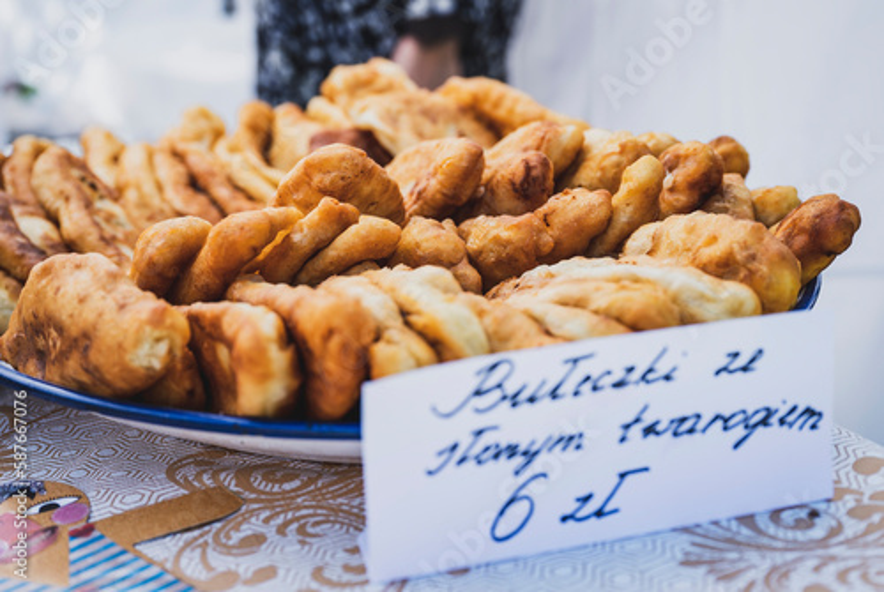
What depth does the camera see the fried pastry @ (647,267) at? A rough figure will do.
527 mm, roughly.
Camera-to-folded white card @ (593,440) range? A rough figure will do.
487 mm from the camera.
How long is the folded white card @ (593,440) physically? A rough figure will do.
My estimate is 197 mm.
How long is it, the fried pastry @ (647,267)? A rough figure will do.
I'd guess 116 mm.
